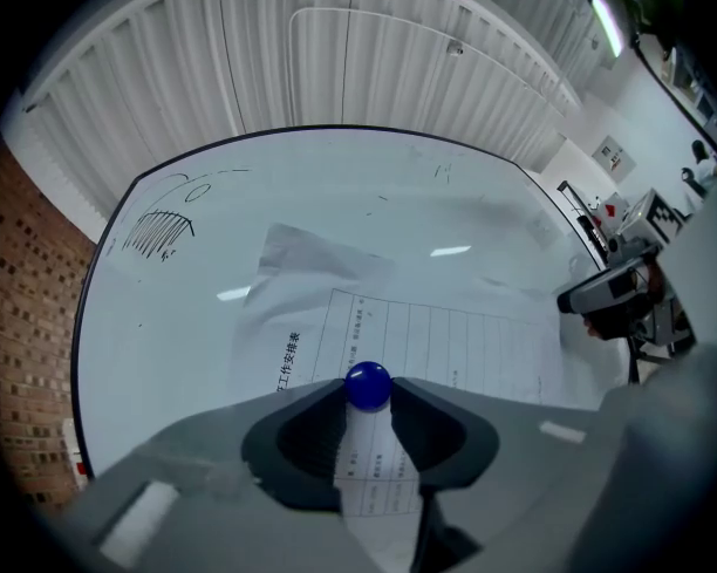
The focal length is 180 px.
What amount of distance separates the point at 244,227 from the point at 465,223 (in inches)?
10.23

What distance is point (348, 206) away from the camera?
0.187 m

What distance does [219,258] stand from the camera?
0.147 metres

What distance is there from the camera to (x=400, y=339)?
132mm

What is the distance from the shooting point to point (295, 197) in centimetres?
18.9

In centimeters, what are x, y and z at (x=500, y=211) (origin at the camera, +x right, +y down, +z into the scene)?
(23.7, -12.6, 23.5)

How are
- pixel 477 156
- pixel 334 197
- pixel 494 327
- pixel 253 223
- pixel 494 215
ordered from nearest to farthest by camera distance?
pixel 494 327, pixel 253 223, pixel 334 197, pixel 494 215, pixel 477 156

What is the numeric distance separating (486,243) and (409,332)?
15.9 centimetres

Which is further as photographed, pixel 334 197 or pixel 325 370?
pixel 334 197

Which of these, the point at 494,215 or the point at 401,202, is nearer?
the point at 401,202

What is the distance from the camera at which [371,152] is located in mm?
254

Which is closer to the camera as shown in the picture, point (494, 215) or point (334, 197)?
point (334, 197)

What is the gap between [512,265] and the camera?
18.1 cm

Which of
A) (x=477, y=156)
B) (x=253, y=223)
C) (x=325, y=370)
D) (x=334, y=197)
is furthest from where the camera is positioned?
(x=477, y=156)

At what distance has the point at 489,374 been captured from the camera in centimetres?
12.4

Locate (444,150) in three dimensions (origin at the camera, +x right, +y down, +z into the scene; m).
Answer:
(0.189, -0.300, 0.311)

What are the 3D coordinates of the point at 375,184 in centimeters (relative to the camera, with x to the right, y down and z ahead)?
(2.2, -13.3, 21.2)

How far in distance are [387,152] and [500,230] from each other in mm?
221

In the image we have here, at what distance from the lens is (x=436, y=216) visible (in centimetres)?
19.4

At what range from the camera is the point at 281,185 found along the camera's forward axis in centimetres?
19.8

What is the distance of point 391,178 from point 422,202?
0.190 feet

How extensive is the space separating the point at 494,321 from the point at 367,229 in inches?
6.21

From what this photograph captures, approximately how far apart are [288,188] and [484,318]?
0.262m
